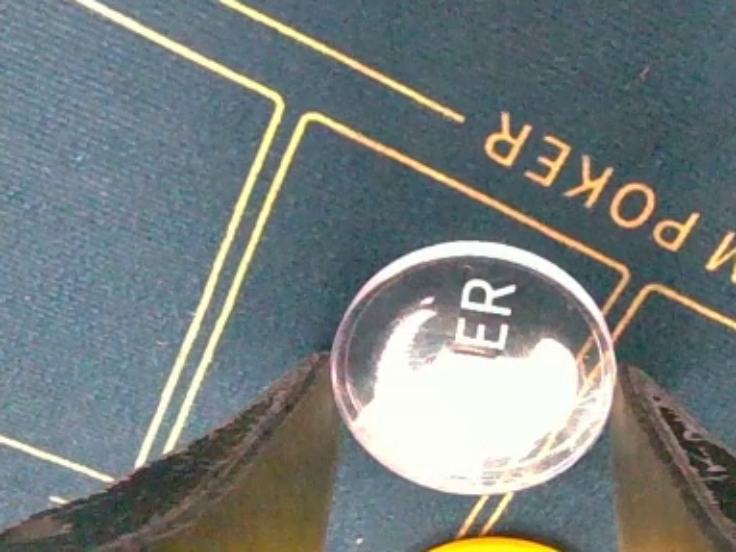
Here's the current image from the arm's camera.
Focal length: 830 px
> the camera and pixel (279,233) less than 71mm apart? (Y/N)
N
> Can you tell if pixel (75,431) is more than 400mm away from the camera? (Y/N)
N
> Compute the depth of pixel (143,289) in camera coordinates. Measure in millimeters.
Roughly 154mm.
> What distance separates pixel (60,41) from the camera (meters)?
Roughly 0.137m.
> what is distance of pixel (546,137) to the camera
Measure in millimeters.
About 128mm from the camera.
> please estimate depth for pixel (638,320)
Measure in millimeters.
It's 139mm away.
